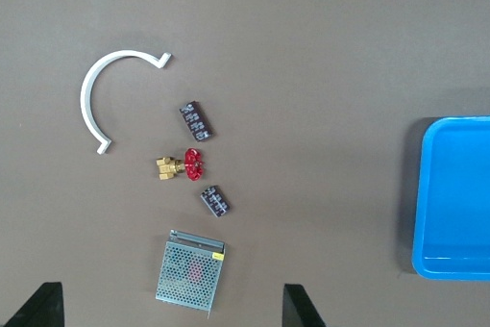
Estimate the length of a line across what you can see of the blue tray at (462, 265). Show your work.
Actual size ≈ 26.4 cm
Edges: (455, 116), (455, 280)
Apparent size = 280 - 116 = 164 px
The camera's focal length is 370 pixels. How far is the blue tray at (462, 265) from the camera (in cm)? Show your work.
Depth = focal length · actual size / apparent size = 370 · 26.4 / 164 = 59.6 cm
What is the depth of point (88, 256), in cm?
68.1
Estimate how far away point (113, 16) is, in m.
0.60
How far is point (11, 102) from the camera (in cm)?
64.0
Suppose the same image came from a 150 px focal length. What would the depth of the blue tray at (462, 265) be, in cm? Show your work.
Depth = focal length · actual size / apparent size = 150 · 26.4 / 164 = 24.1 cm
